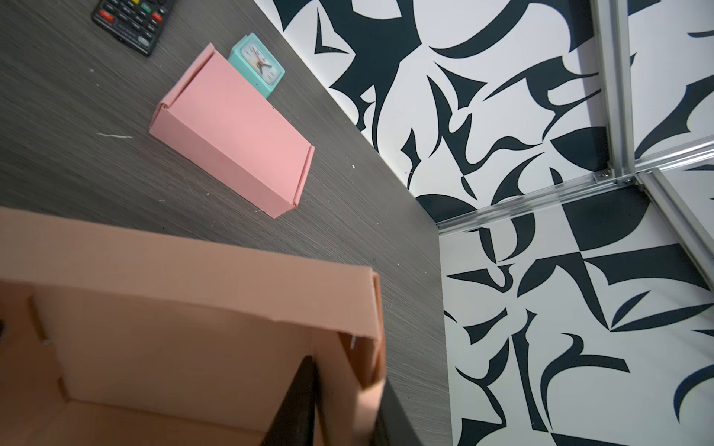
If a hand at the photo's centre reaches for the pink box @ (216, 121), does it go left or right? Answer: left
Swiping the little clock @ (251, 58) toward the gripper: right or left, from the camera's view? Answer: right
